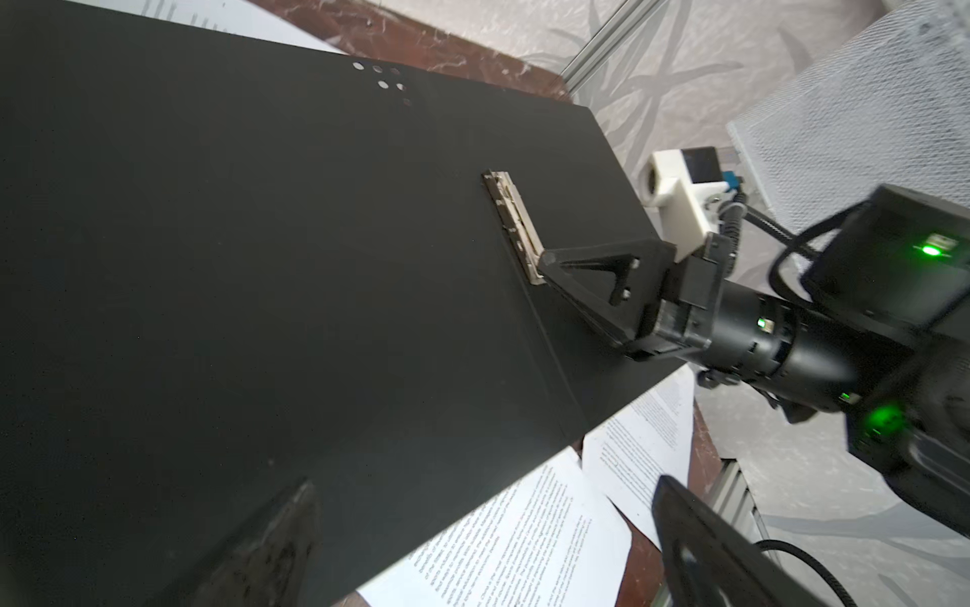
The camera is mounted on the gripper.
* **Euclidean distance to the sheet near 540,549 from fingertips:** 276 millimetres
